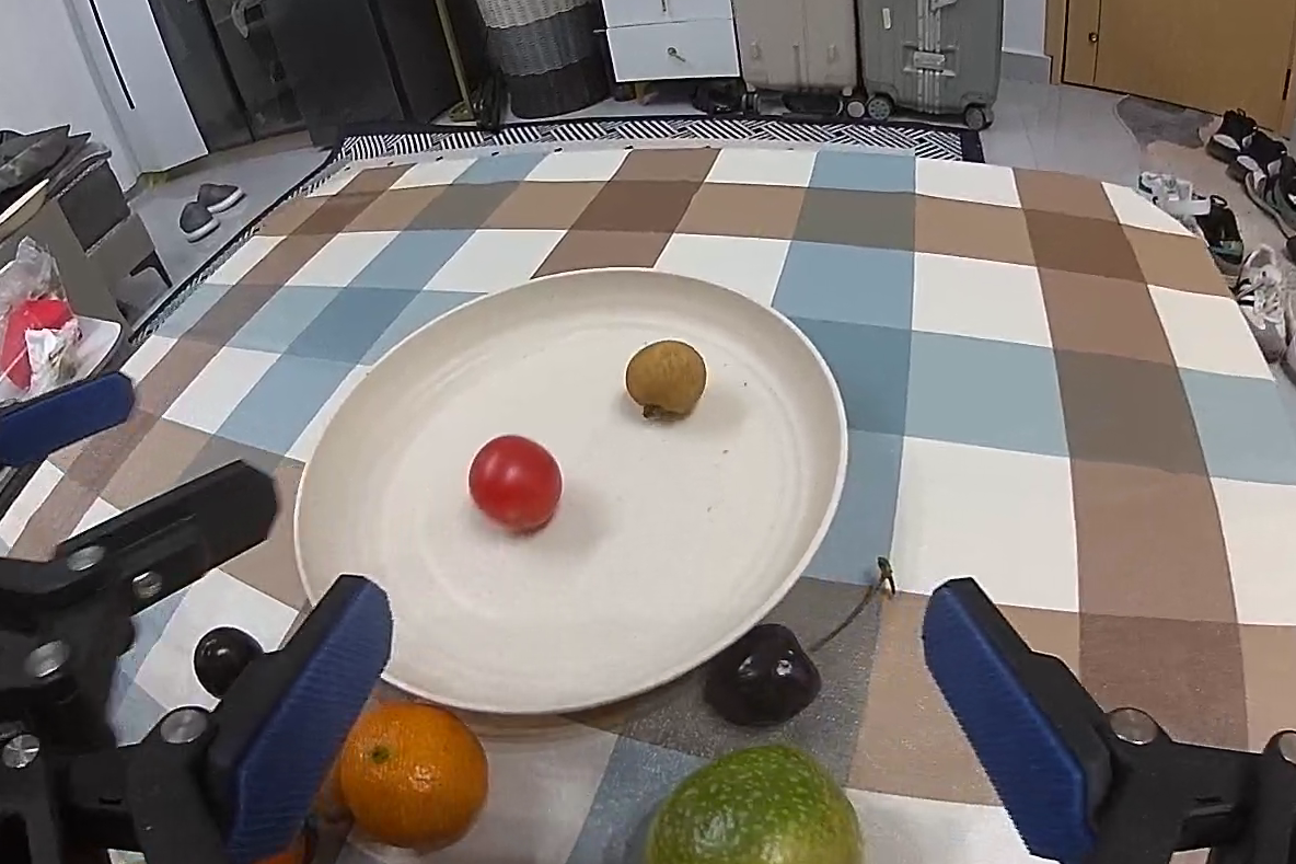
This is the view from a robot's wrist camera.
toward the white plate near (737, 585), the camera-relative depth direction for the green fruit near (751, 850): farther
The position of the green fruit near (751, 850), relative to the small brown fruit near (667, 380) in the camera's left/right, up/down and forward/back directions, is 1.7 cm right, 10.5 cm down and 15.0 cm back.
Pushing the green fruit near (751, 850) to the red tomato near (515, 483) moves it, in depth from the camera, farther
